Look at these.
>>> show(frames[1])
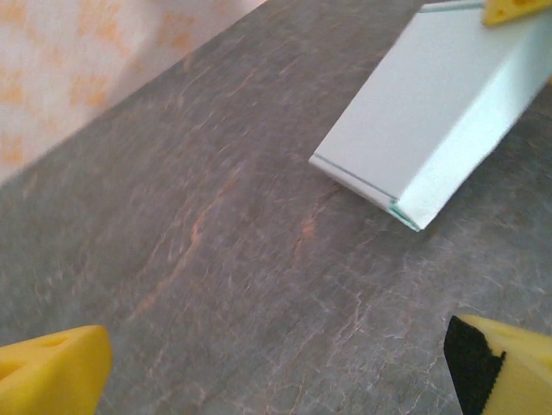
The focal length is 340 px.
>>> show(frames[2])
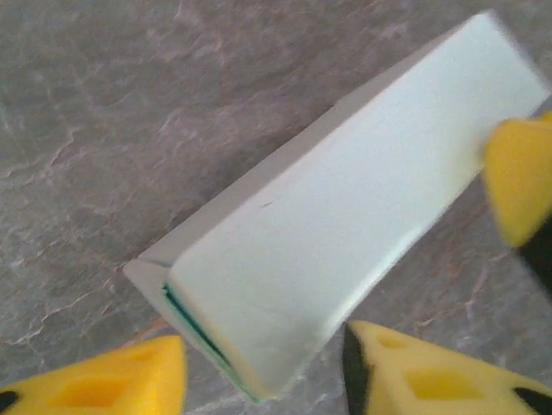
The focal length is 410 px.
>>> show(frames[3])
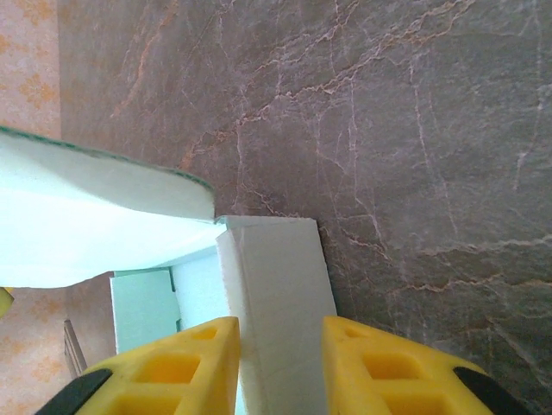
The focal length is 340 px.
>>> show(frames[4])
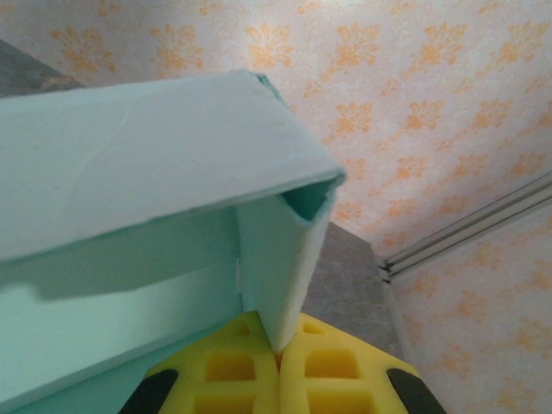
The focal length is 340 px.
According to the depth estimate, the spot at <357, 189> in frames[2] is 11.5 cm from the camera.
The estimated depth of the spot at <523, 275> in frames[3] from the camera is 7.9 cm.
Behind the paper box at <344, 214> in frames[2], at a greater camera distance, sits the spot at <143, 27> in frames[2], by 8.3 cm.
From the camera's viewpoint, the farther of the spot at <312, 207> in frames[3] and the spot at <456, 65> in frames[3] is the spot at <312, 207> in frames[3].
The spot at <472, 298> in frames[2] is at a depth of 28.2 cm.
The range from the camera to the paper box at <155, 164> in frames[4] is 5.1 cm.
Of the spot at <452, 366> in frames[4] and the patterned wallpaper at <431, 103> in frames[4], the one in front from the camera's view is the patterned wallpaper at <431, 103> in frames[4].
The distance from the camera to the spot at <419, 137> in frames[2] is 12.7 cm.
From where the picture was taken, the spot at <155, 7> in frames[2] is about 19.9 cm away.
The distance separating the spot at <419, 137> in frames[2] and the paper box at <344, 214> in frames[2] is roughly 3.8 cm.
